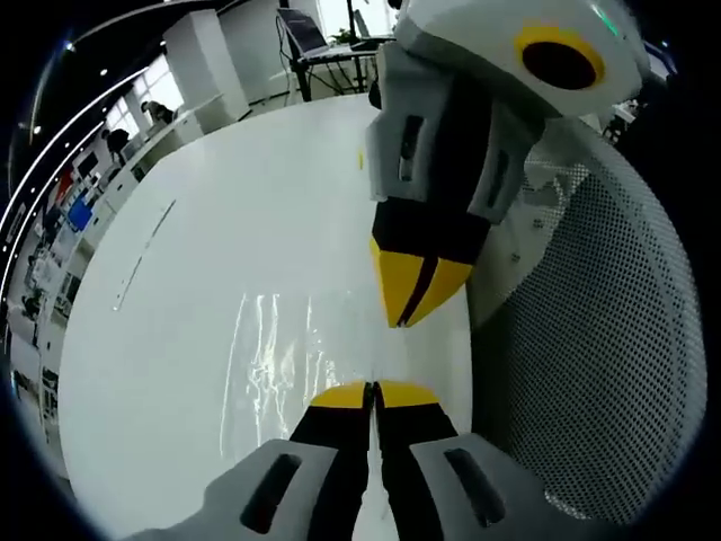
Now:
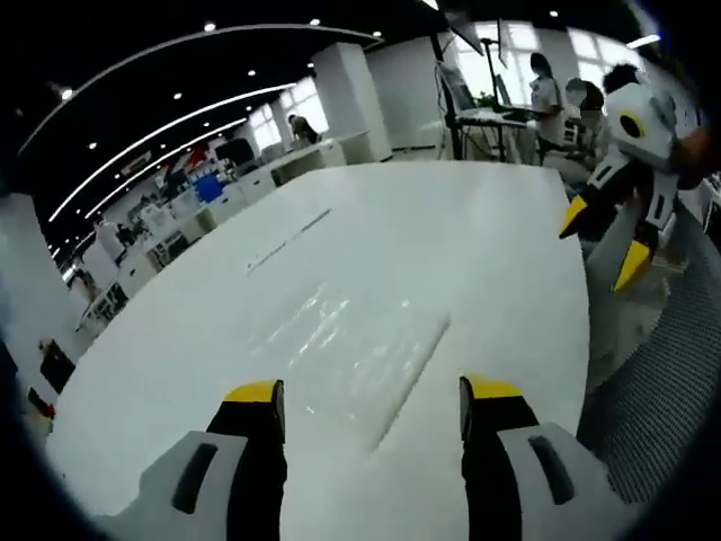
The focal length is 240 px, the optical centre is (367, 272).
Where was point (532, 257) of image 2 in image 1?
hidden
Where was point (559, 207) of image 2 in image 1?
hidden
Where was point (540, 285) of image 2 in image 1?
hidden
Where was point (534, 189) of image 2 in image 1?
hidden
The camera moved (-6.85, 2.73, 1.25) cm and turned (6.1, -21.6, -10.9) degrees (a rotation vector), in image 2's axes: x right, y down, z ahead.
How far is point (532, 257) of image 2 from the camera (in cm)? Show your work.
Same point in image 1: hidden, so can't triangulate
Depth ≈ 21.6 cm
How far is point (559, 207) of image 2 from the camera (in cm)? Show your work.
Same point in image 1: hidden, so can't triangulate
Depth ≈ 24.6 cm
